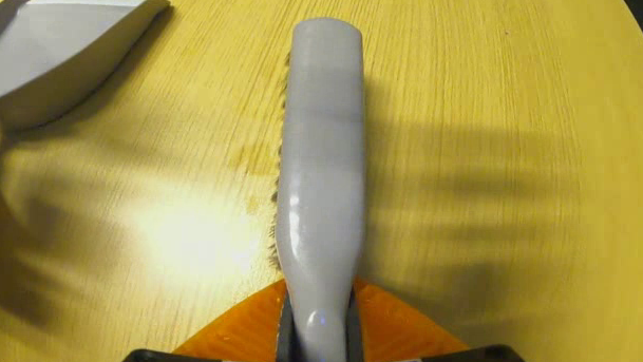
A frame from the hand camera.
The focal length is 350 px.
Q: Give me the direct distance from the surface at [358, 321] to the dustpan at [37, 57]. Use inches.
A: about 13.2 inches
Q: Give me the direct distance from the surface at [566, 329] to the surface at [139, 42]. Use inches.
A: about 15.7 inches
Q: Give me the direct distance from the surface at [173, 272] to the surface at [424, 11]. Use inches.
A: about 11.2 inches
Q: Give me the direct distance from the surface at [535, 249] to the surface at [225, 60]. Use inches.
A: about 10.1 inches
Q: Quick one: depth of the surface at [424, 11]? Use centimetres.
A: about 23.9 centimetres
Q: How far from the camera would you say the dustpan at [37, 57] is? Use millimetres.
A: about 205 millimetres
